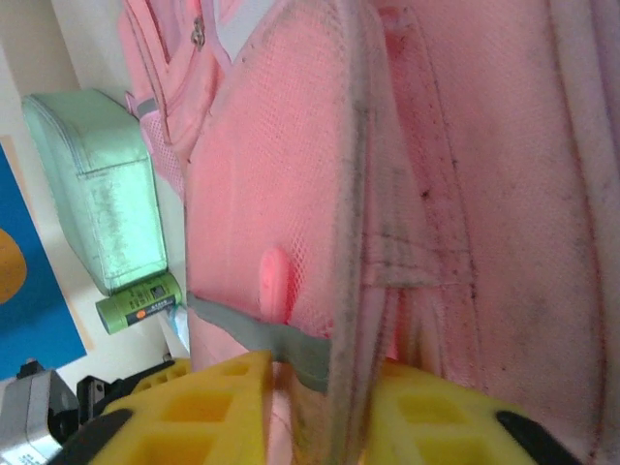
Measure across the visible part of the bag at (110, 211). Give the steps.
Actual size: about 27.2 cm
Edges: (71, 92), (134, 281)
Size in pixels = sqrt((134 - 71)^2 + (281 - 92)^2) = 199 px
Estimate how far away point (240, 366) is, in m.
0.083
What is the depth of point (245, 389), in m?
0.074
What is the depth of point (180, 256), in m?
0.519
